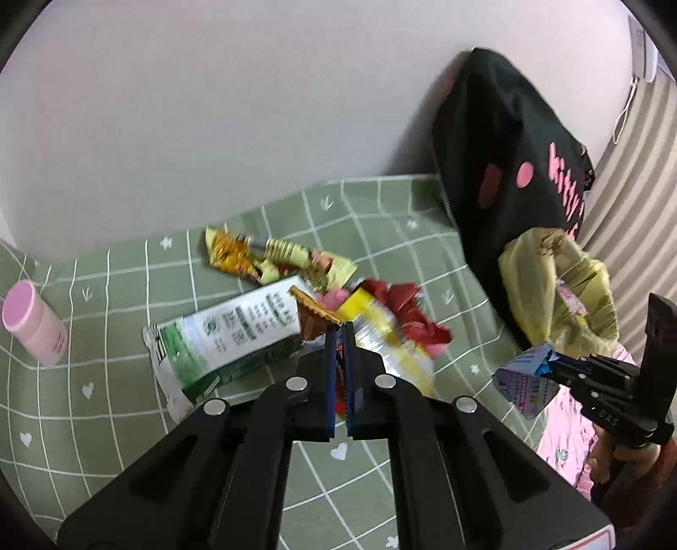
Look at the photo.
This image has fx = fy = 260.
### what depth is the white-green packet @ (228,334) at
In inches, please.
7.1

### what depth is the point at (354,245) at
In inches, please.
11.1

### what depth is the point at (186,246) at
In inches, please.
9.7

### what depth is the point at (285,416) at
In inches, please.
2.5

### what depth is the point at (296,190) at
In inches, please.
11.4

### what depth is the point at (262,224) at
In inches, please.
11.1

